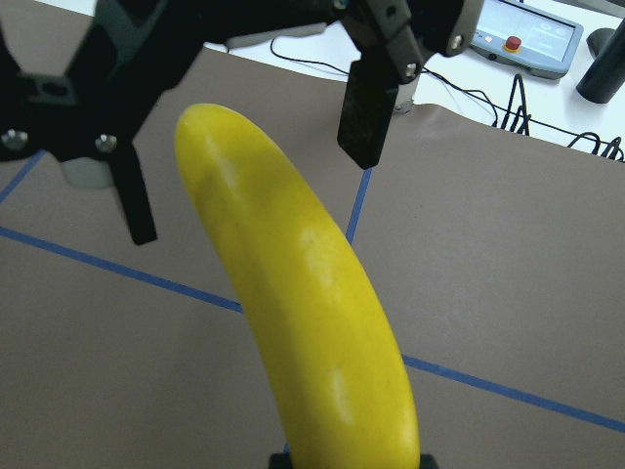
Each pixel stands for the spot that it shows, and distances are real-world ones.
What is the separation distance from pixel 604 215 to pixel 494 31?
55.7 centimetres

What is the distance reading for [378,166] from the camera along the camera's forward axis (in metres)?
0.609

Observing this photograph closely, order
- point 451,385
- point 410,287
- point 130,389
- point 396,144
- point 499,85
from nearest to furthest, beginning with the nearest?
point 130,389, point 451,385, point 410,287, point 396,144, point 499,85

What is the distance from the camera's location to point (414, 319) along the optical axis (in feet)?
1.595

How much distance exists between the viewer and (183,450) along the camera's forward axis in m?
0.391

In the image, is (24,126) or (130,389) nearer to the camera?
(24,126)

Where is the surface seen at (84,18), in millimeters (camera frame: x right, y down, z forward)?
(-368, -347, 724)

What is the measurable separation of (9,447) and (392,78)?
43.1cm

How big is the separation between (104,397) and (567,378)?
0.458 m

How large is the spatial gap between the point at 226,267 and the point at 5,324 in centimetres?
39.4

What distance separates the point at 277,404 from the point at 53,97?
107 millimetres

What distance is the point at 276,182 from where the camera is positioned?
158mm

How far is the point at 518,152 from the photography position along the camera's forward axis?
2.142ft

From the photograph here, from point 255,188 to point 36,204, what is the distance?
1.541 ft

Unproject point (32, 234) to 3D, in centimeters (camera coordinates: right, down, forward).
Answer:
(-30.9, 0.1, 49.6)

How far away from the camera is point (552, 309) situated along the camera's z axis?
51.2cm

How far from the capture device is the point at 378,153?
18.0 centimetres

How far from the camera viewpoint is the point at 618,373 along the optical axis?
0.476m

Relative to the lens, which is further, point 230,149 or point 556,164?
point 556,164

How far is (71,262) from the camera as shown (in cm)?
48.1

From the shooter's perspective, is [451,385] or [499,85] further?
[499,85]

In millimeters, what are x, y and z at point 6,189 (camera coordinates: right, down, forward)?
(-359, -51, 526)

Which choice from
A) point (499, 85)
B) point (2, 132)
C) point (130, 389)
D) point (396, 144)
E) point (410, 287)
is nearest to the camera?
point (2, 132)
